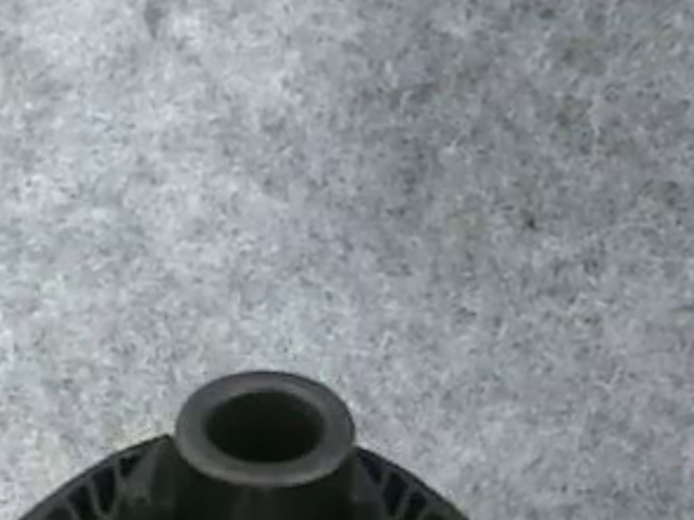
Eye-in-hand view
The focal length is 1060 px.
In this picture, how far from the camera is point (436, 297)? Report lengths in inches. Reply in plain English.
It's about 7.7 in away.
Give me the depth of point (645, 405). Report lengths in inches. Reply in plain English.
The depth is 7.4 in.
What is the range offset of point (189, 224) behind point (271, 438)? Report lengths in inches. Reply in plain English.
It's 2.9 in farther away.
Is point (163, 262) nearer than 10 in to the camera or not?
Yes
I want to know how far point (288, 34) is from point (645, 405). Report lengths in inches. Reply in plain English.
It comes to 3.7 in.
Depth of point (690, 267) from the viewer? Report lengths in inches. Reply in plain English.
The depth is 7.4 in.
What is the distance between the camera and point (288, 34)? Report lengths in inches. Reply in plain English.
I'd say 8.0 in.
